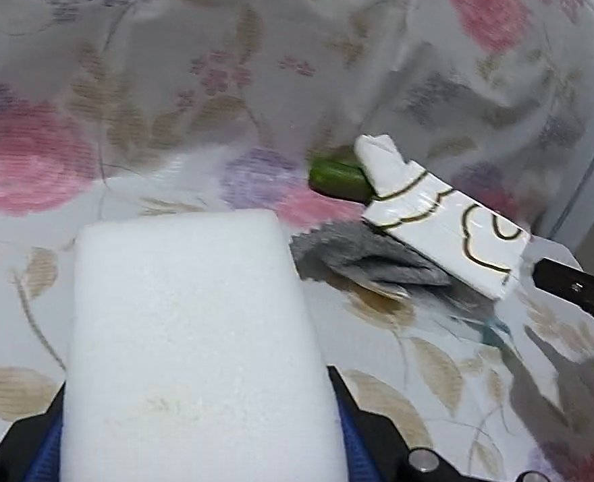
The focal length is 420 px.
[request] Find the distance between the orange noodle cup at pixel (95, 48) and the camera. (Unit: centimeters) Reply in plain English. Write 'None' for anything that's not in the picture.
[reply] None
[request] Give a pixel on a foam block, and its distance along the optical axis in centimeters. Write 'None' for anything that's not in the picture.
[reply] (196, 377), 9 cm
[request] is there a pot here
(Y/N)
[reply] N
